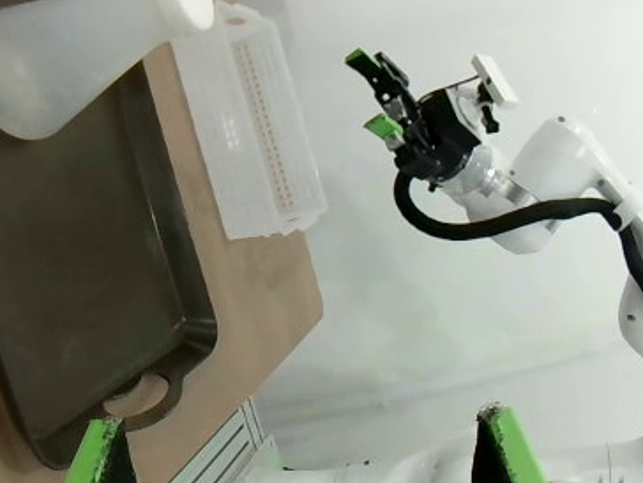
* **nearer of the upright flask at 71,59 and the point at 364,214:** the upright flask at 71,59
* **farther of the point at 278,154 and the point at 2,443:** the point at 278,154
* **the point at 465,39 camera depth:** 1.63 meters
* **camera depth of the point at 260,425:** 1.08 meters
